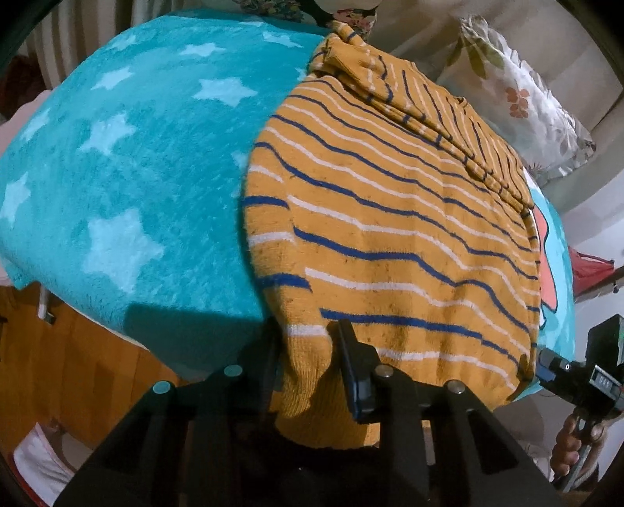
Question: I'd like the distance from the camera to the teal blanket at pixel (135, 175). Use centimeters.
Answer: The teal blanket at pixel (135, 175) sits about 11.8 cm away.

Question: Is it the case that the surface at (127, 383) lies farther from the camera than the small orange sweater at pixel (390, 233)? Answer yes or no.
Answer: yes

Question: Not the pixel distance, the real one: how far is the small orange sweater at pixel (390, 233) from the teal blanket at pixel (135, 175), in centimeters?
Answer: It comes to 17.0 cm.

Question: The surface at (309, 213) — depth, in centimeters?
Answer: Maybe 14.3 cm.

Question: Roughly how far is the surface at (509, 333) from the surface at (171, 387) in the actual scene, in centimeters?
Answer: Around 25.9 cm.

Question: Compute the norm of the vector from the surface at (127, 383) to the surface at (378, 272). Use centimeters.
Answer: Around 90.4 cm, point to point.

